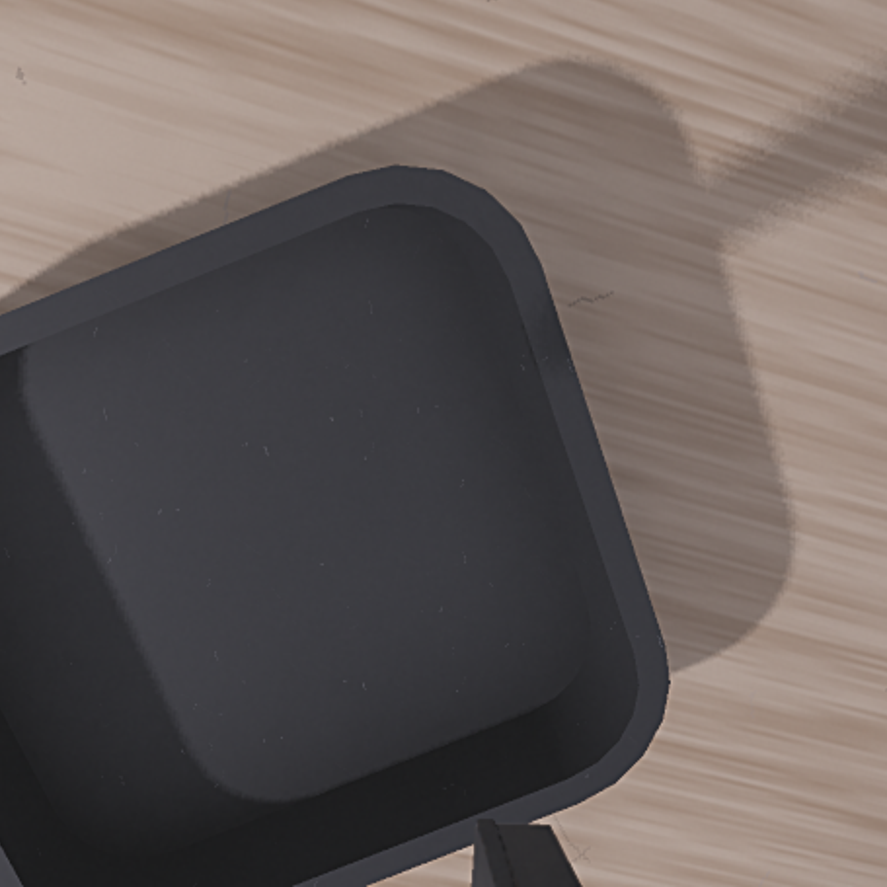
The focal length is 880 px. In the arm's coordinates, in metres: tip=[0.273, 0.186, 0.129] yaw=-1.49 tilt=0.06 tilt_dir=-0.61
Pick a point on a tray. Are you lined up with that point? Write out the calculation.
Tray: pixel (244, 554)
Where the gripper would land: (228, 558)
Error right in the picture ≈ 0.003 m
Error up in the picture ≈ 0.002 m
Picture right, in the arm's axes = (cos(yaw), sin(yaw)) = (cos(-1.49), sin(-1.49)) = (0.081, -0.997)
Picture up, in the arm's axes = (-sin(yaw), cos(yaw)) = (0.997, 0.081)
Move = error right · picture right + error up · picture up = 0.003 · (0.081, -0.997) + 0.002 · (0.997, 0.081) = (0.002, -0.003) m
New position = tip + move = (0.273, 0.186) + (0.002, -0.003) = (0.275, 0.183) m
Distance to move = √(0.002² + (-0.003)²) = 0.004 m
Lined up (within 0.02 m)? 0.004 < 0.02, so yes
